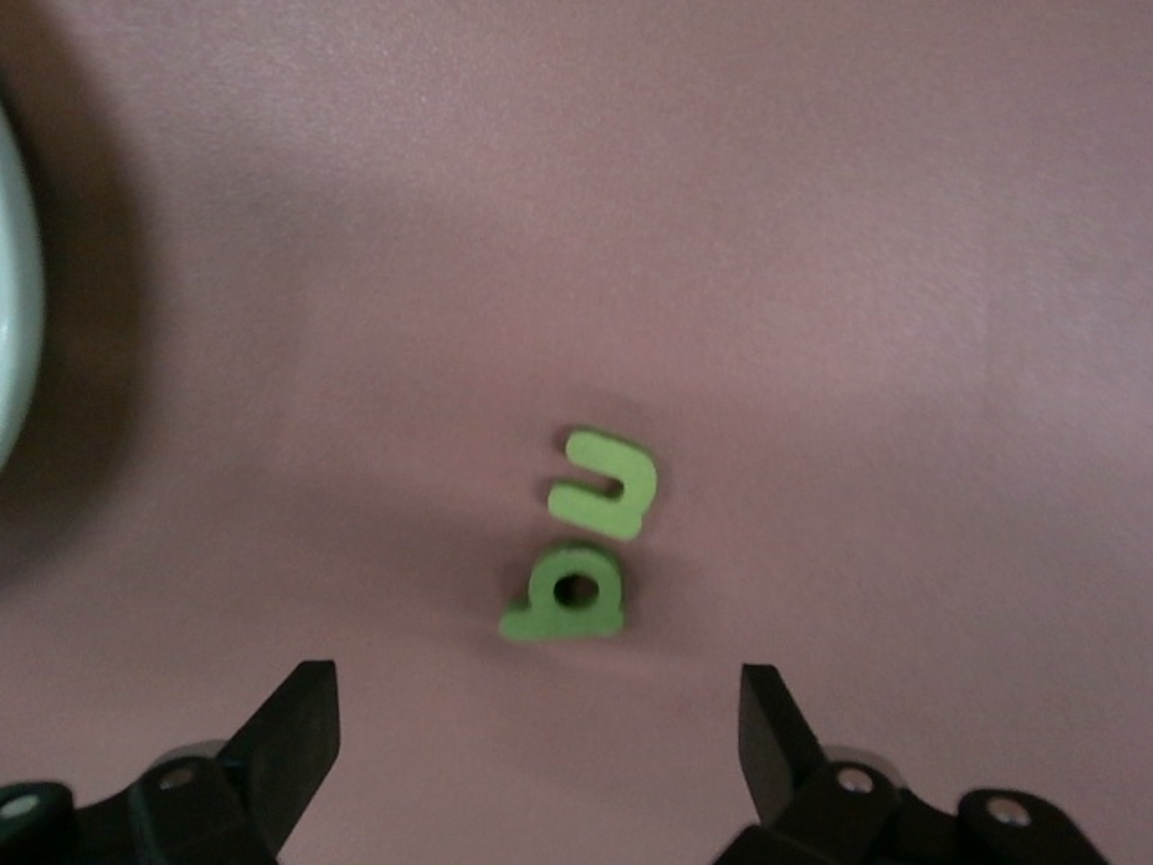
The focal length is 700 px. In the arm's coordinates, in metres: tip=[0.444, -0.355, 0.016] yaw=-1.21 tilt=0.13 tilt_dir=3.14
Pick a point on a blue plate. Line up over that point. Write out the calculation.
Blue plate: pixel (22, 274)
Where the gripper would land: (548, 650)
Gap right in the picture ~ -0.105 m
Gap up in the picture ~ 0.101 m
Picture right, in the arm's axes = (cos(yaw), sin(yaw)) = (cos(-1.21), sin(-1.21)) = (0.353, -0.936)
Picture up, in the arm's axes = (-sin(yaw), cos(yaw)) = (0.936, 0.353)
Move = gap right * picture right + gap up * picture up = -0.105 * (0.353, -0.936) + 0.101 * (0.936, 0.353) = (0.057, 0.134) m
New position = tip + move = (0.444, -0.355) + (0.057, 0.134) = (0.501, -0.221) m
Distance to move = sqrt(0.057**2 + 0.134**2) = 0.146 m
Lined up before the move (within 0.02 m)? 0.146 >= 0.02, so no
